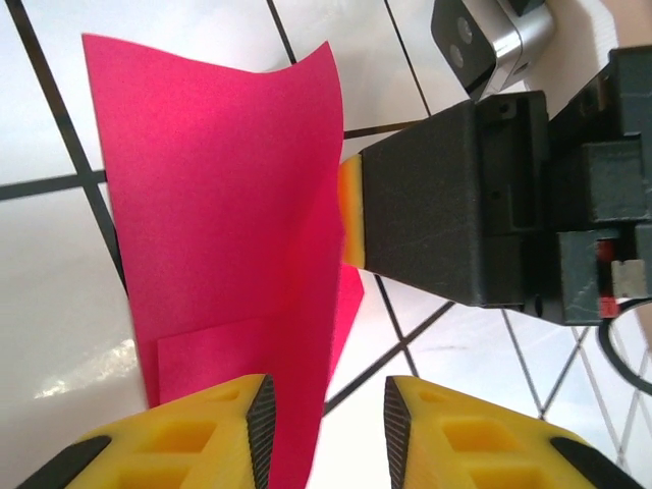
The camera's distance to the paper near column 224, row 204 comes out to 14.0 cm.
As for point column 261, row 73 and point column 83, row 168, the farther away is point column 261, row 73.
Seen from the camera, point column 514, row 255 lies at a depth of 11.2 cm.
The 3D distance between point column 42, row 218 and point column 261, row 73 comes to 10.0 cm.
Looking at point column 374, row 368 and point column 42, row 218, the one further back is point column 374, row 368.
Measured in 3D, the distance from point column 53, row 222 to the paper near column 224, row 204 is 5.1 cm.
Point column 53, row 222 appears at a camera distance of 10.6 cm.
